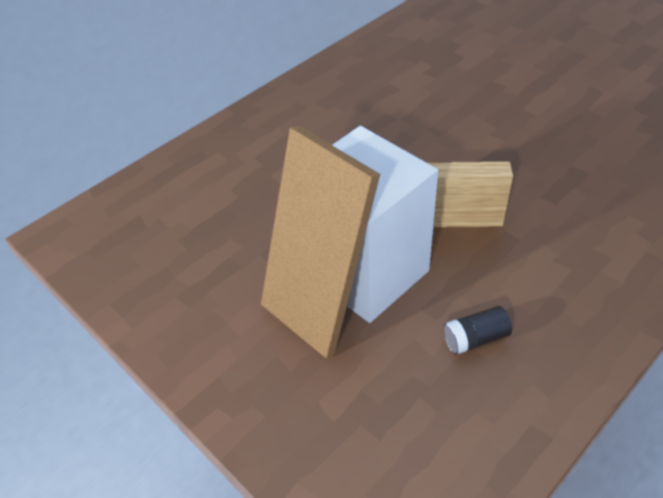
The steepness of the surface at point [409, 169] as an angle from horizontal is 0°.
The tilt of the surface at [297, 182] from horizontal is 71°.
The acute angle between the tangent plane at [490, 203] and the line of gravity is 0°.
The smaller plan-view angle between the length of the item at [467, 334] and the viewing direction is 74°.
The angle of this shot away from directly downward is 42°.
